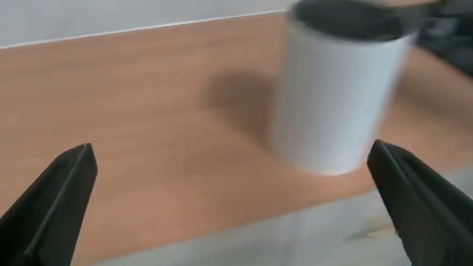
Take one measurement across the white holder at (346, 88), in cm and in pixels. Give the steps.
Actual size ~ 13.3 cm
Edge pixels: (284, 62), (385, 105)
Size in pixels = sqrt((385 - 284)**2 + (105 - 62)**2) = 110 px
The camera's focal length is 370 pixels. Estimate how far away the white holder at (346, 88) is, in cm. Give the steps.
Depth = focal length * actual size / size in pixels = 370 * 13.3 / 110 = 44.7 cm
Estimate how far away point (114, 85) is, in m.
0.681
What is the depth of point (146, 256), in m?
0.446
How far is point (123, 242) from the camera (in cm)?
44.0
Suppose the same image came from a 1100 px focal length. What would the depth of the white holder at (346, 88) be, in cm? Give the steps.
Depth = focal length * actual size / size in pixels = 1100 * 13.3 / 110 = 133.0 cm
